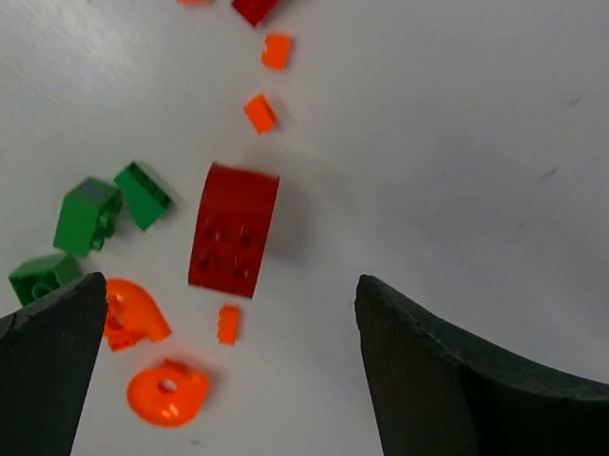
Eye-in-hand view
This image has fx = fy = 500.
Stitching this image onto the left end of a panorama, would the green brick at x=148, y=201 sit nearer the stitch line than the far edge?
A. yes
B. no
B
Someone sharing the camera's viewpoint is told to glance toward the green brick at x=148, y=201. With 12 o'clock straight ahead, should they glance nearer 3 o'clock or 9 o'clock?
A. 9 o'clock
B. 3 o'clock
A
